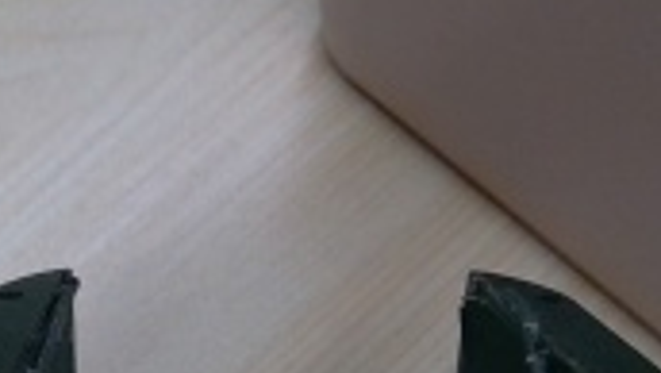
Q1. what is distance of pixel 543,221 to the camera
Measure in inches.
A1. 7 inches

Q2. What's the range from the camera to pixel 636,240? Measure in inches.
A2. 6 inches

Q3. Compute the norm of the vector from pixel 632,90 to pixel 478,71. Measure in inches.
A3. 1 inch

Q4. Tell me the distance from the camera to pixel 317,209. Measure in inches.
A4. 7 inches

Q5. Between pixel 543,267 and pixel 632,90, what's closest to the camera?
A5. pixel 632,90

Q6. How far into the scene is pixel 478,71, counting from the camera? Measure in inches.
A6. 6 inches

Q7. Distance between pixel 124,178 and pixel 543,221 please
Measure in inches.
A7. 3 inches

